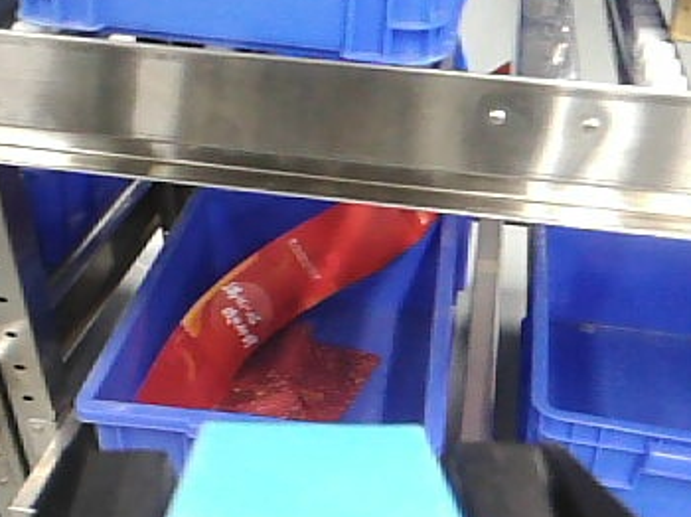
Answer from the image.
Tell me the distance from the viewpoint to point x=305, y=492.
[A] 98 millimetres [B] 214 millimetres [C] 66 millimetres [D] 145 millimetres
[A] 98 millimetres
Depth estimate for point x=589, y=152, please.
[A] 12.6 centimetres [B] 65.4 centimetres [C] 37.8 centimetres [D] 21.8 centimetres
[B] 65.4 centimetres
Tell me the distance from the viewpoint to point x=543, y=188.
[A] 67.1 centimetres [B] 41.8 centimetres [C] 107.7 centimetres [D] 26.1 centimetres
[A] 67.1 centimetres
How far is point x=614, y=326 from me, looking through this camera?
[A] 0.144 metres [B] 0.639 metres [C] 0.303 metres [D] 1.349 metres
[D] 1.349 metres
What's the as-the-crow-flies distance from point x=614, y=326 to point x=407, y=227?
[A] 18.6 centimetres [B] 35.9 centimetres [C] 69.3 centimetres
[B] 35.9 centimetres
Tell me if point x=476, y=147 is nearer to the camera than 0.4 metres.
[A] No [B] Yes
[A] No
